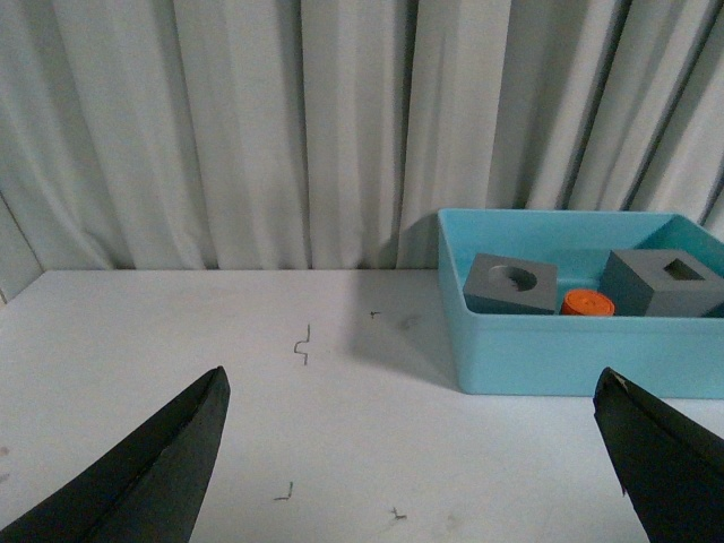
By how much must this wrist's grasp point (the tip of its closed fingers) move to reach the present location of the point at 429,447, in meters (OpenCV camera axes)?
(0.051, 0.128, 0.296)

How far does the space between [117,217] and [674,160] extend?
0.715m

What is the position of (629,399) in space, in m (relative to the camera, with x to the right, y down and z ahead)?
(0.052, 0.024, 0.088)

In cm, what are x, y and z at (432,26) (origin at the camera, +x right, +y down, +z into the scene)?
(7.2, -25.7, 45.8)

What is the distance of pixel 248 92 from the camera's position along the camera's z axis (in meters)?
0.506

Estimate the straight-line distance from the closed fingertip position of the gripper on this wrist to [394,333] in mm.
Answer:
434

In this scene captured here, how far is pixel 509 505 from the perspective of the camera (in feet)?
1.149

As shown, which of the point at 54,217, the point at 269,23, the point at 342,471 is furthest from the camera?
the point at 54,217

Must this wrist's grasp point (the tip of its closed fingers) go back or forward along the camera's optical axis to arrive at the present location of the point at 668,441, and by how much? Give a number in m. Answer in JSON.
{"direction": "back", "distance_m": 0.024}

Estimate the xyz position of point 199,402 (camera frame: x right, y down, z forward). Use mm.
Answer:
(-31, 23, 85)

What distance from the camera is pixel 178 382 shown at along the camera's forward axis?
0.464 m

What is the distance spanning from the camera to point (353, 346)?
1.677 feet

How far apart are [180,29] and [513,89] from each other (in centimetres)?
37.4

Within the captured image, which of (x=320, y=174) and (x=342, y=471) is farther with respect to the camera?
(x=320, y=174)

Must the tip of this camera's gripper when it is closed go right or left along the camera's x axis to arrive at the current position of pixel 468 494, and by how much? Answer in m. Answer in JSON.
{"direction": "right", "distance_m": 0.076}

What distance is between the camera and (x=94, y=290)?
0.602 meters

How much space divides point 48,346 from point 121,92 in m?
0.298

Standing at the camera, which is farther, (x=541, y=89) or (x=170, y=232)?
(x=170, y=232)

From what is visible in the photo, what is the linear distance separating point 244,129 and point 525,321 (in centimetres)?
37.6

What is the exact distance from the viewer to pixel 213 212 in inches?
23.14

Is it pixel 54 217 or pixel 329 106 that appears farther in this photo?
pixel 54 217

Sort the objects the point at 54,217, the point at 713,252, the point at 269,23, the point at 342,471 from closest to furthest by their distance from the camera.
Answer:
the point at 342,471 → the point at 269,23 → the point at 713,252 → the point at 54,217

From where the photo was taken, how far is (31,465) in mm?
381

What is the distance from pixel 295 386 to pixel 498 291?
22.6 centimetres

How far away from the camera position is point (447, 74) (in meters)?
0.483

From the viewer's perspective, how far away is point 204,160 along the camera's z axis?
1.797 ft

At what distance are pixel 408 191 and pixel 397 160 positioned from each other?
1.68 inches
